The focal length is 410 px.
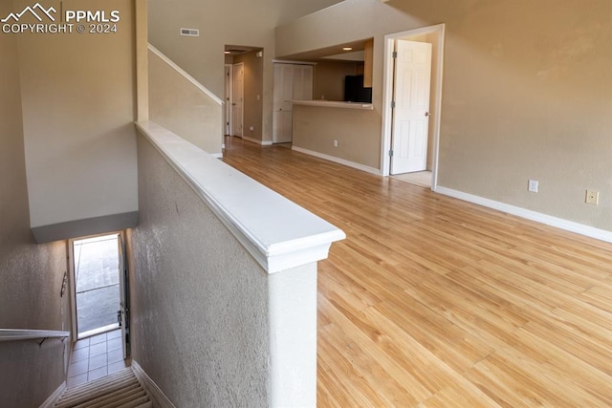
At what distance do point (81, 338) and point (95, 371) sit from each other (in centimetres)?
132

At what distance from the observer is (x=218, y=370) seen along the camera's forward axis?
1.43 metres

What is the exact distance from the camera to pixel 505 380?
1.74 meters

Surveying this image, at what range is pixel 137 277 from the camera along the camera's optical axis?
423 centimetres

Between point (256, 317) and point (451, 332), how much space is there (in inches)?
56.8

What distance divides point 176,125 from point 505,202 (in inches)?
198

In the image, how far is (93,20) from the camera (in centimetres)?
362

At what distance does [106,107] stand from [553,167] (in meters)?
4.22

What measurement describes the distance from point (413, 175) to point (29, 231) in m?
4.90

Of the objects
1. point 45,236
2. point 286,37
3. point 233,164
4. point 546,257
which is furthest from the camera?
point 286,37

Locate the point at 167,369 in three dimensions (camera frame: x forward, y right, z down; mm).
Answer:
(2557, -870, 1042)

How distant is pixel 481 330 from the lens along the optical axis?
213 centimetres

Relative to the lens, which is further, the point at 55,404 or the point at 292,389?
the point at 55,404

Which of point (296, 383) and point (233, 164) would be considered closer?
point (296, 383)

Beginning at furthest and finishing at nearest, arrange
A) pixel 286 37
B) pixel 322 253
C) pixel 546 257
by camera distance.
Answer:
pixel 286 37
pixel 546 257
pixel 322 253

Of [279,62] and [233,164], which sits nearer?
[233,164]

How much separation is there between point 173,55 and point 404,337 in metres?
7.96

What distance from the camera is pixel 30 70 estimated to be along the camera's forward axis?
3438 mm

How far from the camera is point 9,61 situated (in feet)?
10.1

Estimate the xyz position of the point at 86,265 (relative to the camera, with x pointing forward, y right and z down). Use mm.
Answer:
(9719, -5255, 1466)

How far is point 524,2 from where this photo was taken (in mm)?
3861

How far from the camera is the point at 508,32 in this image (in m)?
4.04

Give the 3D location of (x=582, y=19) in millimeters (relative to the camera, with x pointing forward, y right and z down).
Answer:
(3439, 2346, -1564)
